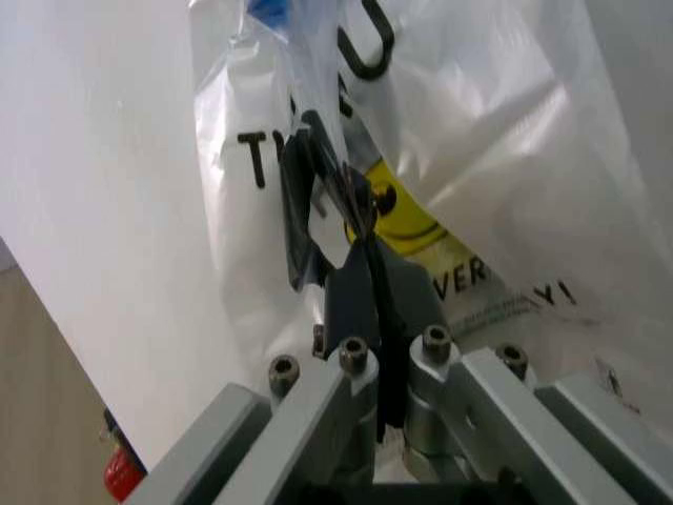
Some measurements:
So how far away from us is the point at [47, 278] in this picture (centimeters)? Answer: I'd say 68.3 centimeters.
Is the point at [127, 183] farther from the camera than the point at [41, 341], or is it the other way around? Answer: The point at [41, 341] is the more distant one.
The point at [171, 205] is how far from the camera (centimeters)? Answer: Roughly 44.4 centimeters from the viewpoint.
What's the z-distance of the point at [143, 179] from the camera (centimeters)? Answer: I'd estimate 45.5 centimeters.
